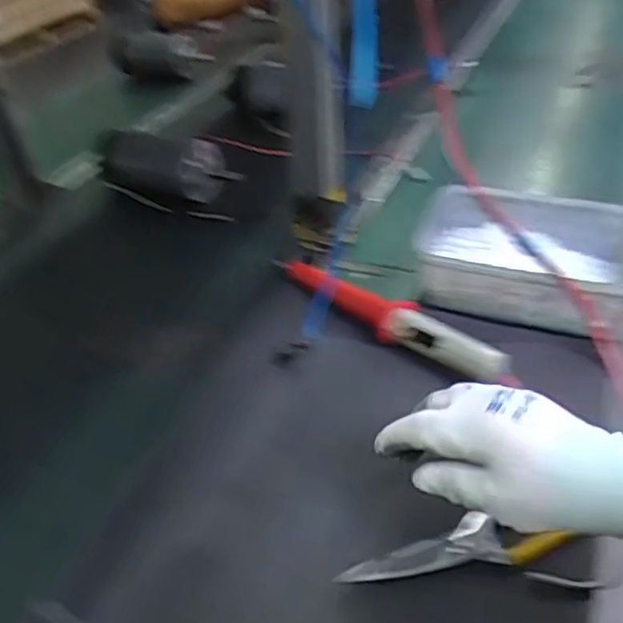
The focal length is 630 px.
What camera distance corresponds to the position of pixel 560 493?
1.089 feet

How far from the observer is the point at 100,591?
43.6 centimetres

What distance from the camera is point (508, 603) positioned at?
40.8 cm

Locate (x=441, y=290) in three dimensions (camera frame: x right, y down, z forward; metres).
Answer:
(0.128, -0.021, 0.625)

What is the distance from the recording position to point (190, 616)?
426mm

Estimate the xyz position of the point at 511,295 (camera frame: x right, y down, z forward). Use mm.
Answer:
(188, -15, 597)

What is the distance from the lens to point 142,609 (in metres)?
0.429

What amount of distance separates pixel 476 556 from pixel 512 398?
5.29 inches

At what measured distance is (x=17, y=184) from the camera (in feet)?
2.847

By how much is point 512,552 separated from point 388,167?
0.625 meters

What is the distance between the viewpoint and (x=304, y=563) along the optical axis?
1.408 ft

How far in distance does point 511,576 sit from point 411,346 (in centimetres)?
21.4

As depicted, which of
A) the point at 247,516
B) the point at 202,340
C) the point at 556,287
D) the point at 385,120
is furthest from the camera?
the point at 385,120

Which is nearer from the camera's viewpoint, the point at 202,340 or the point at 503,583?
the point at 503,583

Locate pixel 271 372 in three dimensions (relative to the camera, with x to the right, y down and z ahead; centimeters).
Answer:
(-3.7, 5.7, 58.7)

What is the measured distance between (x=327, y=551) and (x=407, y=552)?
55 mm

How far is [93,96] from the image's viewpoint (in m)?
1.537

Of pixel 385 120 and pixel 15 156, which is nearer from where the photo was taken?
pixel 15 156

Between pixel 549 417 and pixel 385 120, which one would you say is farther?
pixel 385 120

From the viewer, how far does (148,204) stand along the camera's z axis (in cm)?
88.3

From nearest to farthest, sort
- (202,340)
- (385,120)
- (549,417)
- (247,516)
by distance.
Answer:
(549,417) < (247,516) < (202,340) < (385,120)

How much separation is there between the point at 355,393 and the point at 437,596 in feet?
0.604

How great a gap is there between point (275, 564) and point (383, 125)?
898 mm
